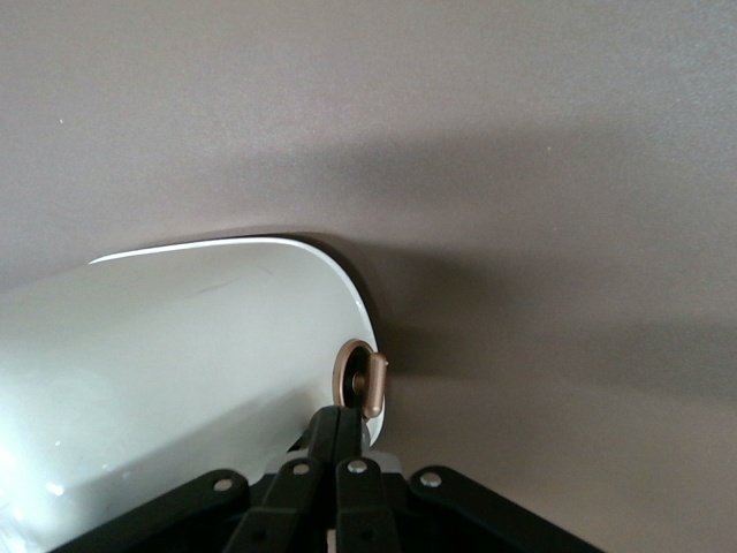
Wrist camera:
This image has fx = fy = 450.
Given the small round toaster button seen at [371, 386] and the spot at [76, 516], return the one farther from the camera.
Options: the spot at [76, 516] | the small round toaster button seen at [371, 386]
the small round toaster button seen at [371, 386]
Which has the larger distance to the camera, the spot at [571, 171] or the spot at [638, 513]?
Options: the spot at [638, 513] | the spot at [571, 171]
the spot at [638, 513]
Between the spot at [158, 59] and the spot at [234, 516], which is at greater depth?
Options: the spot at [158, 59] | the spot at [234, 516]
the spot at [158, 59]
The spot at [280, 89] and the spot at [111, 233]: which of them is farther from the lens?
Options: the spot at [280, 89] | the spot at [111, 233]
the spot at [111, 233]
